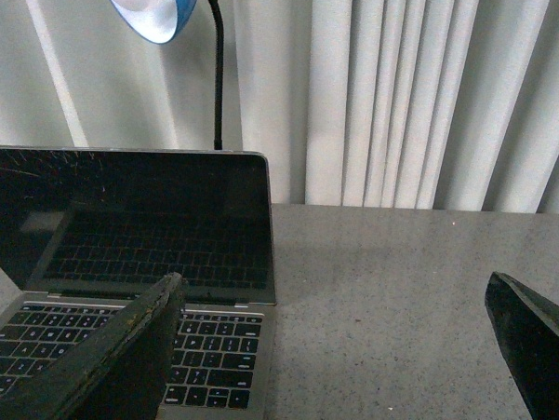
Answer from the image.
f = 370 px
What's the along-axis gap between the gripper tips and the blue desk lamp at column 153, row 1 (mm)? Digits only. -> 330
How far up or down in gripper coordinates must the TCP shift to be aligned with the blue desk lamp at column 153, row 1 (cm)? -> up: 5.9
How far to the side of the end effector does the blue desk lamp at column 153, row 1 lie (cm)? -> left: 14.9
